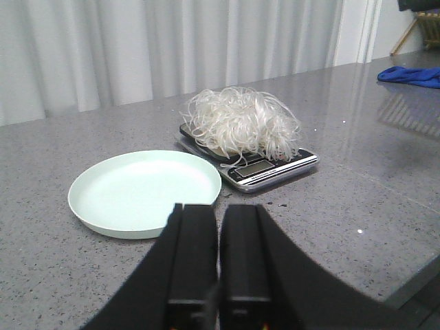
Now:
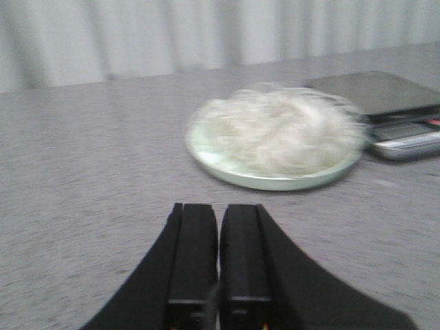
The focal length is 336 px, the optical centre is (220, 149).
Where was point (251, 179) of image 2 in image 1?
[124, 234]
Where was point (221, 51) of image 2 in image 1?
[90, 93]
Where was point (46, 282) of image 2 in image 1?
out of view
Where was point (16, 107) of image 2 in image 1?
out of view
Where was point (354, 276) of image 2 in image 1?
hidden
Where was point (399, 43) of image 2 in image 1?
[250, 78]
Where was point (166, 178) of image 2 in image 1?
[37, 245]
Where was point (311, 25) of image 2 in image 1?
[176, 65]
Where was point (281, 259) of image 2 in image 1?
on the gripper
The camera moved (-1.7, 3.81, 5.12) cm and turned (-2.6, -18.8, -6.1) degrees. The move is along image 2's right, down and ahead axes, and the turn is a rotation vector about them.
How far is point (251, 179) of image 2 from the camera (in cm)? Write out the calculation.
In image 1: (124, 234)
Lens distortion: small
Without the rotation = (124, 234) rotated by (2.6, 18.8, 6.1) degrees = (230, 210)
Parallax in y = 210 - 179 = 31 px
Pixels from centre = 210 - 149 = 61 px
Depth = (focal length * move down - pixels from centre * move ahead) / parallax = (336 * 3.81 - 61 * 5.12) / 31 = (1280.16 - 312.32) / 31 = 967.84 / 31 = 31.2 cm
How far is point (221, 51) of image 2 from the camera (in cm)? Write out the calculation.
In image 1: (90, 93)
Lens distortion: small
Without the rotation = (90, 93) rotated by (2.6, 18.8, 6.1) degrees = (212, 74)
Parallax in y = 74 - 51 = 23 px
Pixels from centre = 74 - 149 = -75 px
Depth = (focal length * move down - pixels from centre * move ahead) / parallax = (336 * 3.81 - (-75) * 5.12) / 23 = (1280.16 - (-384)) / 23 = 1664.16 / 23 = 72.4 cm
